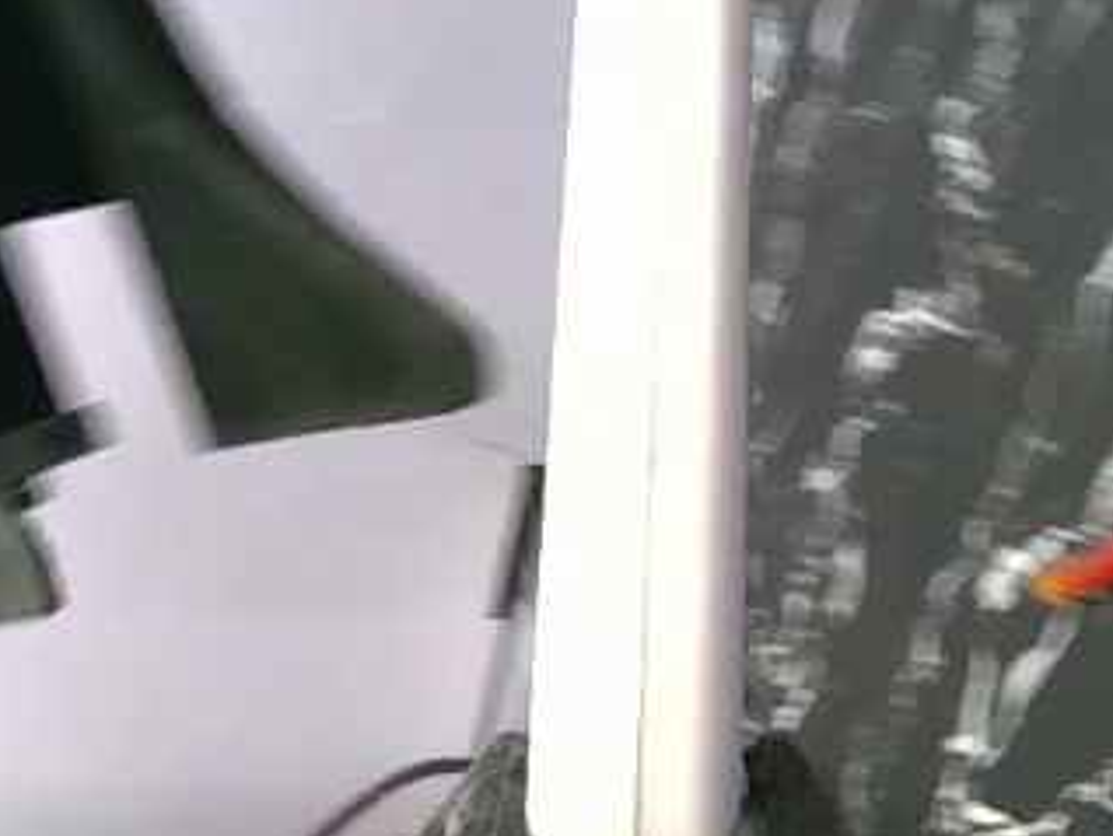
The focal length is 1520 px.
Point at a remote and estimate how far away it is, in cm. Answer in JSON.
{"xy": [638, 438], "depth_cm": 12.4}
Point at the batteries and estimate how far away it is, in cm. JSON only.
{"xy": [1107, 554], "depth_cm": 36.3}
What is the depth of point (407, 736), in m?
0.875
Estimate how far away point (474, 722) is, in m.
0.887
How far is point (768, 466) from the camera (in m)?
0.551
